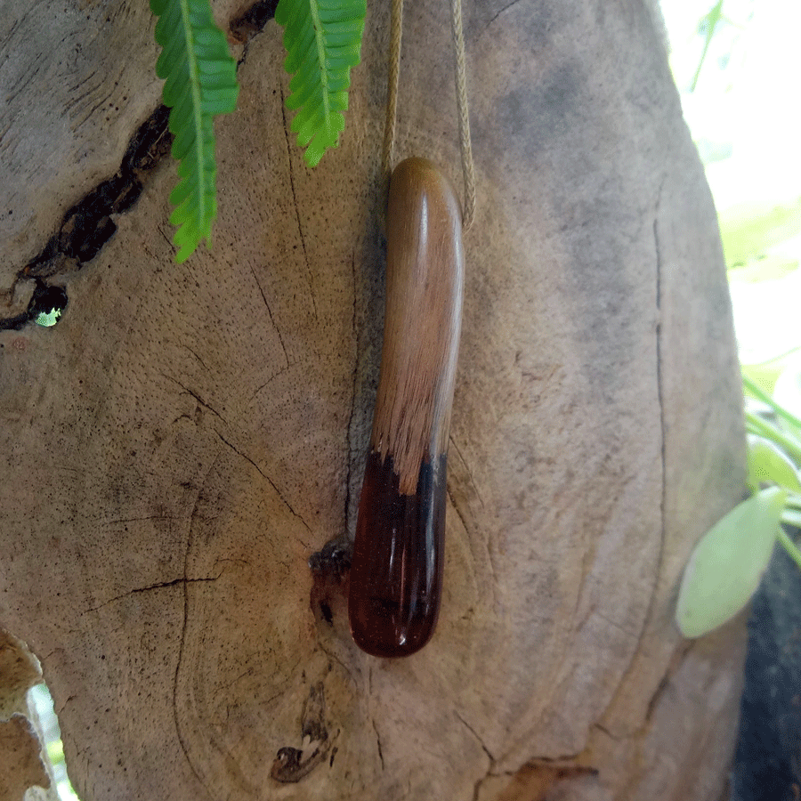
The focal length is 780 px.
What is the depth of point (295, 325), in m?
0.102
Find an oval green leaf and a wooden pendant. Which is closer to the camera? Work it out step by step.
Oval green leaf: at (729, 563), depth ≈ 11.8 cm
Wooden pendant: at (408, 418), depth ≈ 9.7 cm
Depths: 9.7 < 11.8
Closer: wooden pendant
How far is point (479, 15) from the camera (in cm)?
10.6
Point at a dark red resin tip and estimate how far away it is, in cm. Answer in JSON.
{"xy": [398, 560], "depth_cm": 9.5}
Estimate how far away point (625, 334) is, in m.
0.116
